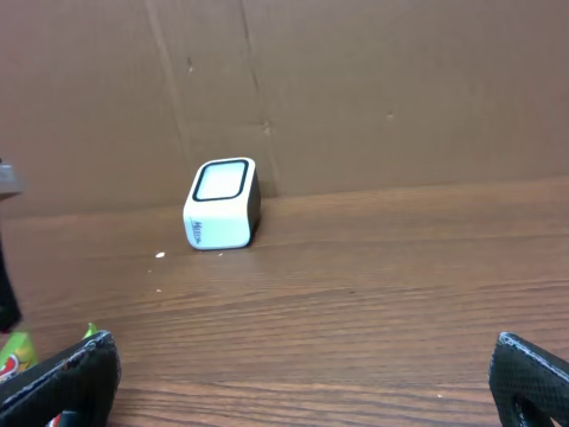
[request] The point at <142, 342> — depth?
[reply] around 0.385 meters
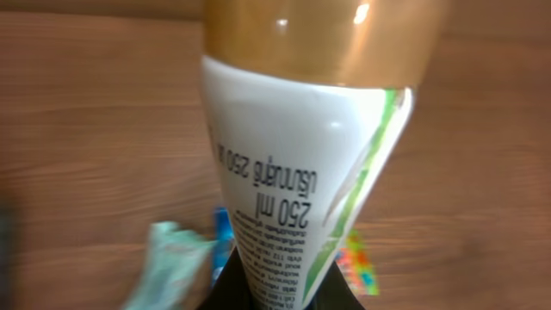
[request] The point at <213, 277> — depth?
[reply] around 0.406 meters
